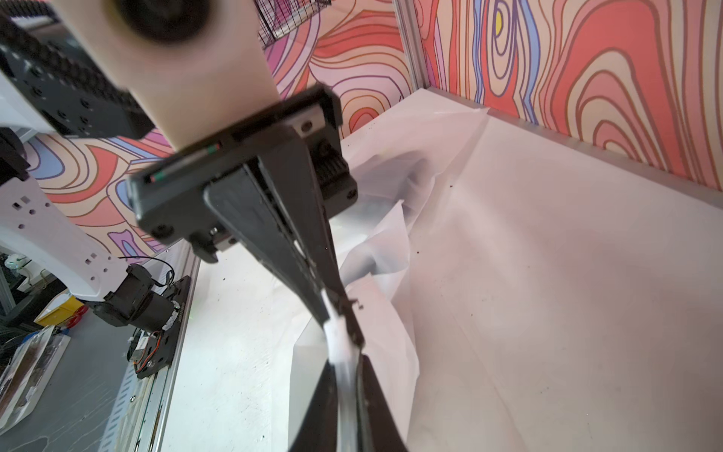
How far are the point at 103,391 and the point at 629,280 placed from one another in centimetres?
80.4

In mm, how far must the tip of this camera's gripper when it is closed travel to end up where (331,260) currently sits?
39

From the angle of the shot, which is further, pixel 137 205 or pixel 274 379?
pixel 274 379

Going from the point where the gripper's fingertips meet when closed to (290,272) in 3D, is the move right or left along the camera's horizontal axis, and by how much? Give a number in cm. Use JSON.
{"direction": "left", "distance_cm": 2.3}

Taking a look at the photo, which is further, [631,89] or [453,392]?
[631,89]

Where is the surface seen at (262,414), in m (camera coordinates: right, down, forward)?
(-0.109, 0.222, 0.318)

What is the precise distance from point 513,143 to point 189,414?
0.632 metres

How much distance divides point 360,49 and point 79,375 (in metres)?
0.944

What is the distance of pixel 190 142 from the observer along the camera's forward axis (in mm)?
114

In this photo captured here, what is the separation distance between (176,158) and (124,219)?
2.557 feet

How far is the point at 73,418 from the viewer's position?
1.529ft

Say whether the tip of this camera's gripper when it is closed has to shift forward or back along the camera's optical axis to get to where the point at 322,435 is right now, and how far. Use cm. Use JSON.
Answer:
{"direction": "back", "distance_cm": 3.3}

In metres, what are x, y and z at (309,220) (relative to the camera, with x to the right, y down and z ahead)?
(-0.016, -0.002, 0.104)

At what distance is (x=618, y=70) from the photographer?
1.014 feet

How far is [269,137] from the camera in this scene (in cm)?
11.4

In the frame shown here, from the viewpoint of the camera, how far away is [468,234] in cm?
34.9

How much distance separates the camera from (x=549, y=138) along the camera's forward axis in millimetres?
403

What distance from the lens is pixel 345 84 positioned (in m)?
0.675

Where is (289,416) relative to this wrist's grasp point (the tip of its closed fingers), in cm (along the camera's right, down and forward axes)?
(-7.1, 15.9, 20.4)

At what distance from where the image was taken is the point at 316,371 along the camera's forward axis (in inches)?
12.13

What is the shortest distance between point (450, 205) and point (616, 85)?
23.5cm

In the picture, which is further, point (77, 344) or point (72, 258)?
point (77, 344)

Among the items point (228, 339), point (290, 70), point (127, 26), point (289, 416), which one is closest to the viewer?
point (127, 26)

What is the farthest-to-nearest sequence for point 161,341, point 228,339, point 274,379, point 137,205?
1. point 161,341
2. point 228,339
3. point 274,379
4. point 137,205

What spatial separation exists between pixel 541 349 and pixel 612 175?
23.4 centimetres

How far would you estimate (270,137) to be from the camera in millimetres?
114

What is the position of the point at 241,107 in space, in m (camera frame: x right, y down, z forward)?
(-0.048, -0.050, 0.115)
